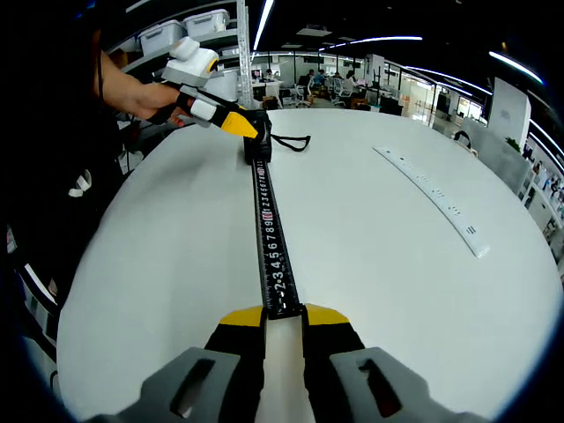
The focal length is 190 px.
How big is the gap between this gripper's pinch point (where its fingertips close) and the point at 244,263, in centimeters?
5.7

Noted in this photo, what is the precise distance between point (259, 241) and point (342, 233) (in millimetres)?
83

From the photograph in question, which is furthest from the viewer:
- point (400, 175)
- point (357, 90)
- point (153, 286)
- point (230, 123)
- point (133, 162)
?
point (357, 90)

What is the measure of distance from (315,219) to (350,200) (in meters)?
0.059

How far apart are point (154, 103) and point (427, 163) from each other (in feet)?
1.716

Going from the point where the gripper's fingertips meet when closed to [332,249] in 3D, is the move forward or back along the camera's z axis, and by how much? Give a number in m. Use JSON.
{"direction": "forward", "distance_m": 0.043}

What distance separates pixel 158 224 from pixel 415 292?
0.296 m

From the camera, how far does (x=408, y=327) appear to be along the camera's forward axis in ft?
0.346

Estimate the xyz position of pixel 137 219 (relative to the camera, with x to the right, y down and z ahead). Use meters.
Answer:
(-0.213, 0.004, 0.209)

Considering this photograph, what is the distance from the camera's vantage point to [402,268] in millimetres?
147

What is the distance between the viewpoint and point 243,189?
9.68 inches

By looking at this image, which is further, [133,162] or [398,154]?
[133,162]

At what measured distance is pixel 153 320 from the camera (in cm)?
11.4

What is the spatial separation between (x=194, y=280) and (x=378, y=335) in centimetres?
16.0

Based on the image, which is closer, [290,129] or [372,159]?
[372,159]

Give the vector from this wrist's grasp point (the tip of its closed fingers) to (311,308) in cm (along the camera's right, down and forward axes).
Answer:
(1.1, -1.0, -2.9)

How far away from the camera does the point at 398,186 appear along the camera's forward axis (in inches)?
9.59

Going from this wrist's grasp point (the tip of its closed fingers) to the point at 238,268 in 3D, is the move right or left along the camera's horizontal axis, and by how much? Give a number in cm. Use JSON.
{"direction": "left", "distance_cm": 4.5}

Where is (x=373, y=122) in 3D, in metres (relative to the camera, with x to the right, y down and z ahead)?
(0.308, -0.333, 0.538)

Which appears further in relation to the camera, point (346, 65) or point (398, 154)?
point (346, 65)

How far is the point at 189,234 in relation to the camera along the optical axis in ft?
0.615

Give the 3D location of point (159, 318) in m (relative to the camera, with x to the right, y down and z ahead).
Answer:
(-0.108, 0.087, 0.116)

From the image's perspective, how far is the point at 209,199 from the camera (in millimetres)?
232

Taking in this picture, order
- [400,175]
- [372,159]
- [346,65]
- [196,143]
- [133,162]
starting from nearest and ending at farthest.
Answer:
1. [400,175]
2. [372,159]
3. [196,143]
4. [133,162]
5. [346,65]

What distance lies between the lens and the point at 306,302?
13.3cm

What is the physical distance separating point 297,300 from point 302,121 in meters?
0.511

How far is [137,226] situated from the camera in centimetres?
20.0
